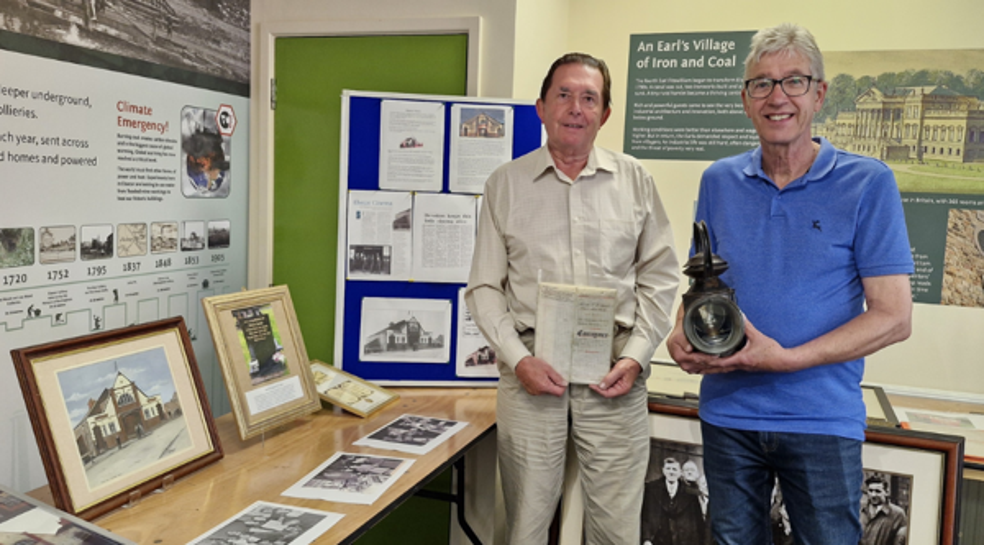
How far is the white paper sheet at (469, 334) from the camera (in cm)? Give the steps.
Endpoints: (464, 287), (463, 377)
True size: about 31.8 cm
Apparent size = sqrt((464 - 463)^2 + (377 - 287)^2) = 90 px
Focal length: about 730 px
Depth = focal length * true size / apparent size = 730 * 31.8 / 90 = 257.9 cm
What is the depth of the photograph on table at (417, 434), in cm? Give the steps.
Endpoints: (353, 444), (467, 423)
True size: about 33.7 cm
Apparent size = sqrt((467 - 353)^2 + (444 - 423)^2) = 116 px
Depth = focal length * true size / apparent size = 730 * 33.7 / 116 = 212.1 cm
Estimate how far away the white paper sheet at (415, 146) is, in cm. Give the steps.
Endpoints: (411, 101), (411, 191)
True size: about 31.2 cm
Apparent size = 191 - 101 = 90 px
Depth = focal length * true size / apparent size = 730 * 31.2 / 90 = 253.1 cm
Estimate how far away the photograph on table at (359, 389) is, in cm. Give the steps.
Endpoints: (310, 362), (397, 399)
True size: about 30.8 cm
Apparent size = sqrt((397 - 310)^2 + (399 - 362)^2) = 95 px
Depth = focal length * true size / apparent size = 730 * 30.8 / 95 = 236.7 cm
